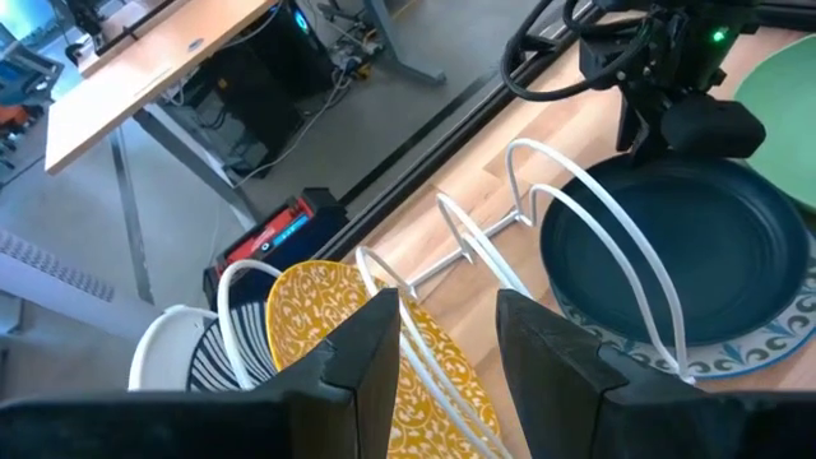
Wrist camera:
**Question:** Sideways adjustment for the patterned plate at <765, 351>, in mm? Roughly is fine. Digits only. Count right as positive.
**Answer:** 244

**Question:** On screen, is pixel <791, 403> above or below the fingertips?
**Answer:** below

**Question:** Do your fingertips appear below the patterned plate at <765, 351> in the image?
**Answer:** no

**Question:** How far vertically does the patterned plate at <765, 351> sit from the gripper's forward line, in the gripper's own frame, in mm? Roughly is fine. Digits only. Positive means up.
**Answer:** -125

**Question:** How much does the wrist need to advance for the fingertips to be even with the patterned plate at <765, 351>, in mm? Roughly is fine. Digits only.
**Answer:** 152

